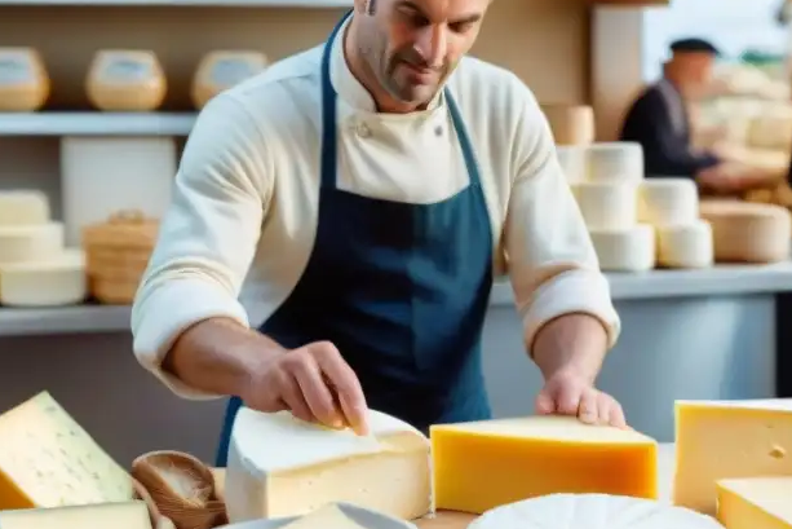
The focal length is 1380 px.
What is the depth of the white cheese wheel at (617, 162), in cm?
422.3
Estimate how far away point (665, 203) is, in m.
4.230
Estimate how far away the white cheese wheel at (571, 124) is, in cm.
496.5
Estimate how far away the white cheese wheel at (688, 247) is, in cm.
418.4
